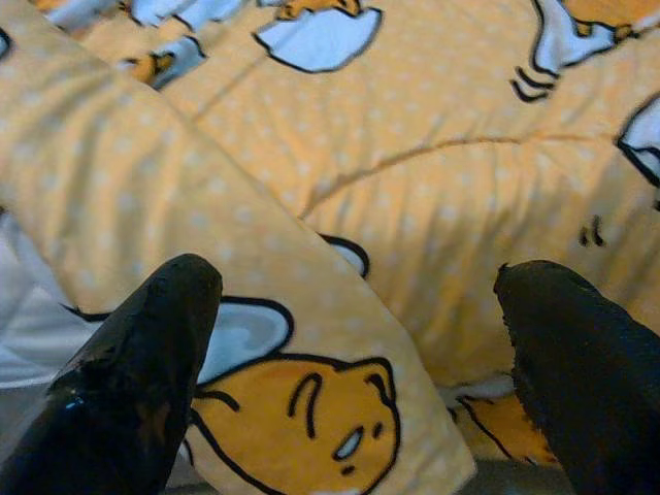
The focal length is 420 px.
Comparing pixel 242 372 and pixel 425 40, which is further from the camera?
pixel 425 40

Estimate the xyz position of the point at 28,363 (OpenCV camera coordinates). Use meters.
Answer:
(-0.251, 0.099, 0.350)

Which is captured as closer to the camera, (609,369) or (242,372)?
(609,369)

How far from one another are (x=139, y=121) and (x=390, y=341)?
0.233 m

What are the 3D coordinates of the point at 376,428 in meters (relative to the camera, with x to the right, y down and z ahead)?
(0.034, 0.131, 0.298)

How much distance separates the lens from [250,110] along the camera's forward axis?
1.128 feet

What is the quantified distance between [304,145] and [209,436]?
0.215m

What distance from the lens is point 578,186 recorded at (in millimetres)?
284

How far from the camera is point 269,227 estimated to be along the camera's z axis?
10.86 inches

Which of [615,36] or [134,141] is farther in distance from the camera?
[615,36]

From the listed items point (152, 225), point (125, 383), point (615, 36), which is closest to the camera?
point (125, 383)

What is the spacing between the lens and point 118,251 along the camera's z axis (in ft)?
0.848

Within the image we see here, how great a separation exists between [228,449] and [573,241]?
10.93 inches

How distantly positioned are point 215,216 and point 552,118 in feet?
0.830

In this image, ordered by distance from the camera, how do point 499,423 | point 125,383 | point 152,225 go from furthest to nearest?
point 499,423 > point 152,225 > point 125,383

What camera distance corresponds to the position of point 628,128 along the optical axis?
0.294 meters

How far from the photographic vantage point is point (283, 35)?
0.414 m

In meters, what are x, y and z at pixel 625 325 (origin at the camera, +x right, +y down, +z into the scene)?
(0.050, 0.014, 0.070)

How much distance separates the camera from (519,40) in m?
0.360

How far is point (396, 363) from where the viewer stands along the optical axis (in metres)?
0.304

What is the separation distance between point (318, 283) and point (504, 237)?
0.131 metres

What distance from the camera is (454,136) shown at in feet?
1.011

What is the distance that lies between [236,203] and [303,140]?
0.265 feet
